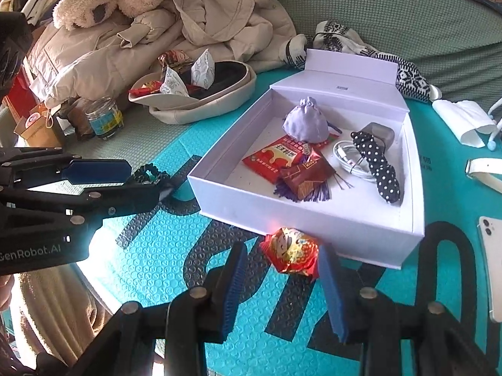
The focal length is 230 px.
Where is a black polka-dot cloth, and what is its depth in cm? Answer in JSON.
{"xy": [387, 183], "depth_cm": 24.5}
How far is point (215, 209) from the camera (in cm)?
23.8
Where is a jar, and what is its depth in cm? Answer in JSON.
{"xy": [103, 113], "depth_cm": 36.7}
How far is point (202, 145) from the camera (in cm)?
34.8
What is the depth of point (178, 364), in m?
0.046
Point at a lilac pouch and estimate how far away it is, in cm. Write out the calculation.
Pixel: (305, 123)
Opposite edges: (294, 107), (316, 143)
Size in the image = √((316 - 294)² + (143 - 107)²) = 42 px
Physical size ≈ 5.9 cm
Depth = focal length · physical size / size in the image = 230 · 5.9 / 42 = 32.3 cm
